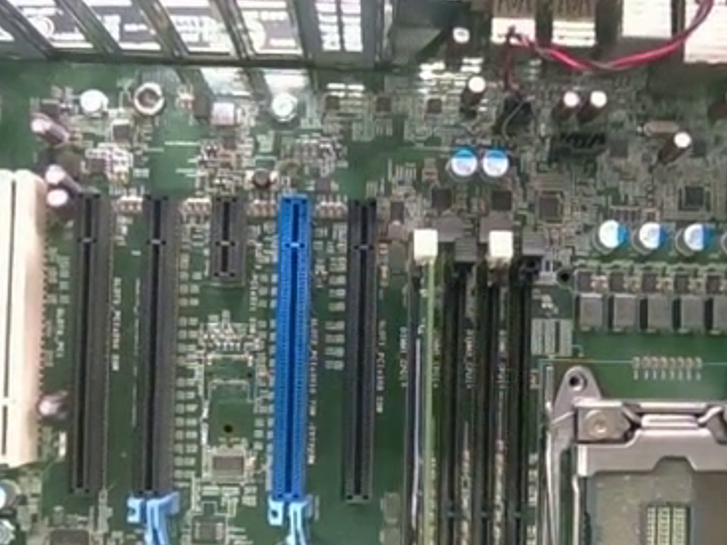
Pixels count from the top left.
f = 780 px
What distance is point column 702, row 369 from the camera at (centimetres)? 23.8 centimetres
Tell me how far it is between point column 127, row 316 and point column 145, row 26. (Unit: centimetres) 8.4 centimetres
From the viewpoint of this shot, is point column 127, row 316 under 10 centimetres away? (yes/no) no
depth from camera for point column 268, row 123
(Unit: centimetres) 24.9 centimetres
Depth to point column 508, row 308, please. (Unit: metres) 0.240 metres
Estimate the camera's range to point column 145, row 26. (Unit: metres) 0.228 metres
